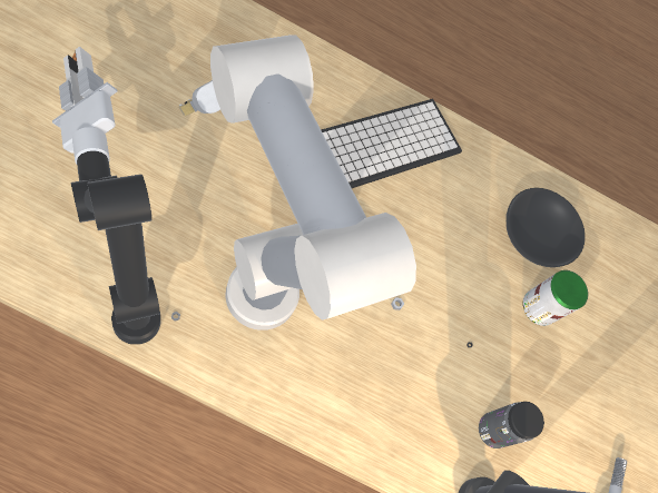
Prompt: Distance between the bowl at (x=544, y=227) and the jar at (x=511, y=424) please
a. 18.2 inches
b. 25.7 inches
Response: a.

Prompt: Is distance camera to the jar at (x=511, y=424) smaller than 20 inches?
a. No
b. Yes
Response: a.

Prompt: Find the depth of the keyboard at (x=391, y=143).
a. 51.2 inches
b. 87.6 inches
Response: a.

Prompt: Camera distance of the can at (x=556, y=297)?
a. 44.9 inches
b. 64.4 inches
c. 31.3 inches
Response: a.

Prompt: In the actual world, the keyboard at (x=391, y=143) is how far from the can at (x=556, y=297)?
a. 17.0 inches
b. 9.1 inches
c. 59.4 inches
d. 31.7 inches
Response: a.

